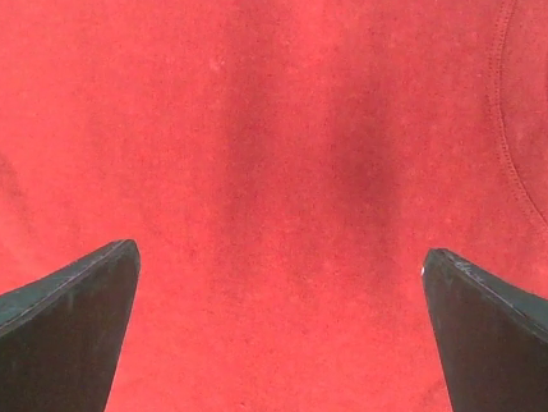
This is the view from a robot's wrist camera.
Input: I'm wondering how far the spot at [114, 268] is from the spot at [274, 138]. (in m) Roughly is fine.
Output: Just about 0.13 metres.
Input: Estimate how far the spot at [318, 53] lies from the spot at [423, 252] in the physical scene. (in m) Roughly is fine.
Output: About 0.11 metres.
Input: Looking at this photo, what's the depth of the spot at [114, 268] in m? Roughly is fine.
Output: Looks like 0.13 metres.
